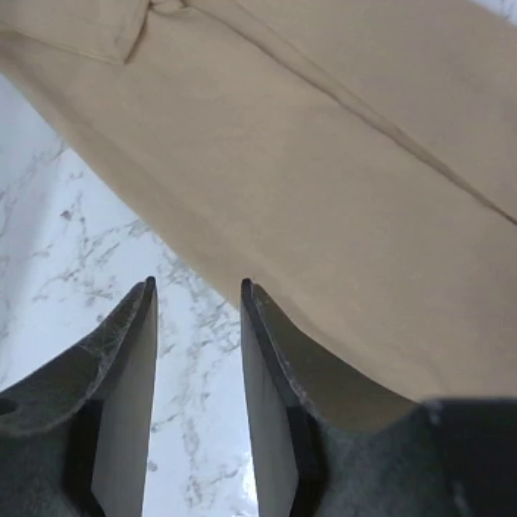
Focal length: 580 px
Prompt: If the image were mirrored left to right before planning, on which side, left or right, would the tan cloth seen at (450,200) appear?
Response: left

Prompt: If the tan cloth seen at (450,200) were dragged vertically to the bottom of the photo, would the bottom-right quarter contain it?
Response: yes

